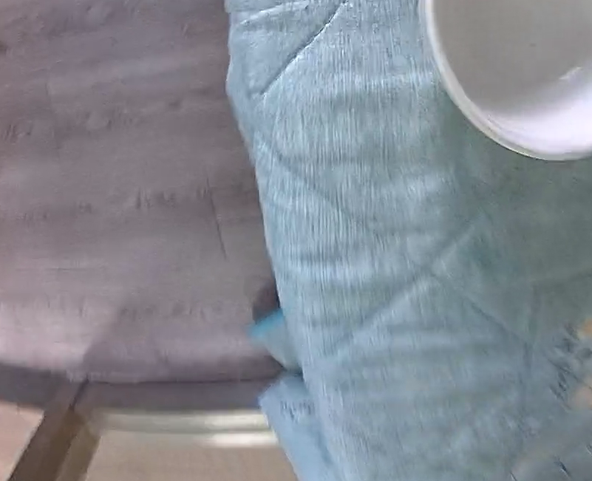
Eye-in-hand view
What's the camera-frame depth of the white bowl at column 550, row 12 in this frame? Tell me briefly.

About 12.4 centimeters from the camera.

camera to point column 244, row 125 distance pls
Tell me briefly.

18.5 centimeters, roughly.

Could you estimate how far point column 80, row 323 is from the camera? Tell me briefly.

The camera is 78.9 centimeters from point column 80, row 323.

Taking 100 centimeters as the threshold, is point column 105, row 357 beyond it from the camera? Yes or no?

No.

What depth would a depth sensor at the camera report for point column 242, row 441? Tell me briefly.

Roughly 76.9 centimeters.

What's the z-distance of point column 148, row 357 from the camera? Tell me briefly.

80.3 centimeters from the camera.

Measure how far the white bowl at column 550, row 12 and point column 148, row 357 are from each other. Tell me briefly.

Just about 82.8 centimeters.

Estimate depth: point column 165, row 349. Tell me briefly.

It's about 79.1 centimeters away.

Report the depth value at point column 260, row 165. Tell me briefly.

It's about 18.4 centimeters away.

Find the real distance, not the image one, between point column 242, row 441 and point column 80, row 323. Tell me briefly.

Best guess: 35.6 centimeters.

